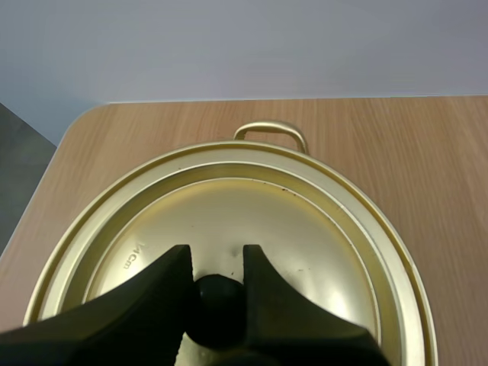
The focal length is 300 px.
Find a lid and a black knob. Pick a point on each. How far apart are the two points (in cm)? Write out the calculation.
Lid: pixel (259, 213), depth ~ 15.5 cm
Black knob: pixel (217, 309), depth ~ 11.0 cm
Difference across the image ~ 3.6 cm
Depth difference = 15.5 - 11.0 = 4.5 cm
Distance = sqrt(difference across the image**2 + depth difference**2) = sqrt(3.6**2 + 4.5**2) = 5.8 cm
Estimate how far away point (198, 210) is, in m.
0.157
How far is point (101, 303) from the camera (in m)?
0.075
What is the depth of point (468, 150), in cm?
26.1
